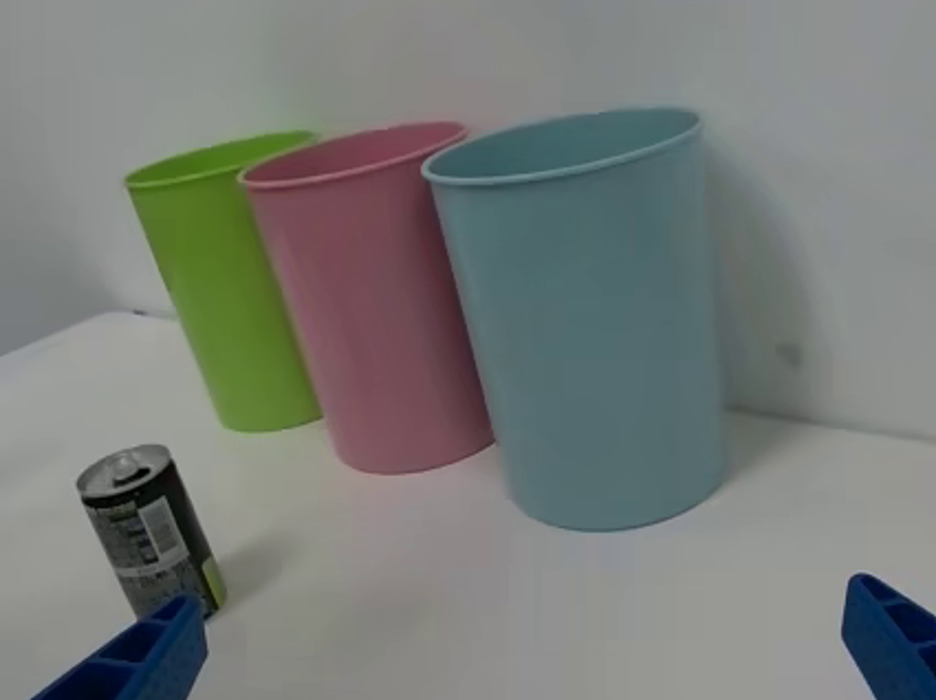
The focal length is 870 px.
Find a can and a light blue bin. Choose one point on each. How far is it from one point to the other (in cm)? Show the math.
Can: at (148, 531), depth: about 47.8 cm
Light blue bin: at (591, 315), depth: about 46.4 cm
Offset in the image plane: about 27.1 cm
Depth offset = 47.8 - 46.4 = 1.4 cm
Total distance = sqrt(offset in the image plane^2 + depth offset^2) = sqrt(27.1^2 + 1.4^2) = 27.1 cm
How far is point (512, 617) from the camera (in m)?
0.472
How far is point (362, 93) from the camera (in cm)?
70.8
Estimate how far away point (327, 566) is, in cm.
54.5
